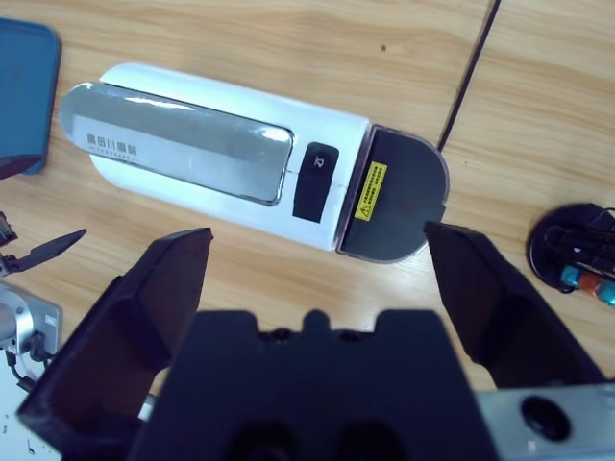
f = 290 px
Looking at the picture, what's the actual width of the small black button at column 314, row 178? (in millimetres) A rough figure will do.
20 millimetres

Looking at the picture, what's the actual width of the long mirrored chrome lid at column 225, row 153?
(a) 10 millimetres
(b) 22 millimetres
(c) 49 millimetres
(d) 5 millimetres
c

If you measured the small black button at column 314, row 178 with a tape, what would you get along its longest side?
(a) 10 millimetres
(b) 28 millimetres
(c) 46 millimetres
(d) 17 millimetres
c

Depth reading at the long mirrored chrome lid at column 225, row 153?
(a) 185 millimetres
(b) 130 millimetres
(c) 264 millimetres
a

